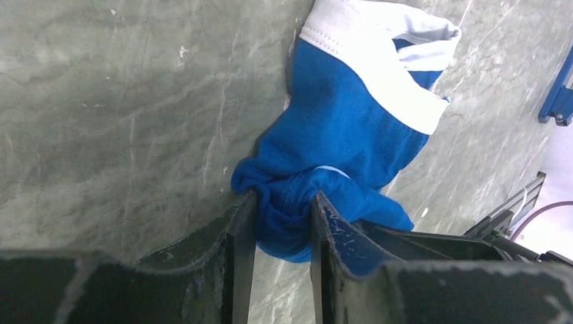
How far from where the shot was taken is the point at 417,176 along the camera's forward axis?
263mm

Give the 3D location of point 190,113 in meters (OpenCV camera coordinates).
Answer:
(-0.035, -0.018, 0.122)

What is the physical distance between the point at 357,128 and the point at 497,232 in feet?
1.380

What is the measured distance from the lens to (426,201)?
29.1 cm

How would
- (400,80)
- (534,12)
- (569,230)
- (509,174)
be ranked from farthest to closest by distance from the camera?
(569,230)
(509,174)
(534,12)
(400,80)

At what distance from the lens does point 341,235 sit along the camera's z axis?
91 millimetres

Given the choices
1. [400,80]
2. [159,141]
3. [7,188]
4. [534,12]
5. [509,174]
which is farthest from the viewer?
[509,174]

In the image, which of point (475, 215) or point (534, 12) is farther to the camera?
point (475, 215)

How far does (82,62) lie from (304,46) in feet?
0.268

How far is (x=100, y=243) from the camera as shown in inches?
4.68

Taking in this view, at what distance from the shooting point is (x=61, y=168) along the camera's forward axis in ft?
0.336

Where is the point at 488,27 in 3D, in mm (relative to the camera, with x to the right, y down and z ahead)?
(158, -105, 251)

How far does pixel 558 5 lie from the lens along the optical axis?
1.112 feet

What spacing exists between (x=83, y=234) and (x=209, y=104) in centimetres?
6.2

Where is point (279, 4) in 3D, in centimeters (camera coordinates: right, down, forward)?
(-0.3, -6.2, 12.9)

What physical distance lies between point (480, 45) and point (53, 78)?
0.278 meters

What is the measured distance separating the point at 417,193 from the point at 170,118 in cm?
22.1

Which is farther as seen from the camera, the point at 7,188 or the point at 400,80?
the point at 400,80

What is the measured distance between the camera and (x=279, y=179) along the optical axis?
0.145 meters

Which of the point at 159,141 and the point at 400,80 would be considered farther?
the point at 400,80

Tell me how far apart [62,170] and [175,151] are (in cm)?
3.5

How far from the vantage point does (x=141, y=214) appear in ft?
0.409

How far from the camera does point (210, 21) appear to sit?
0.376 feet
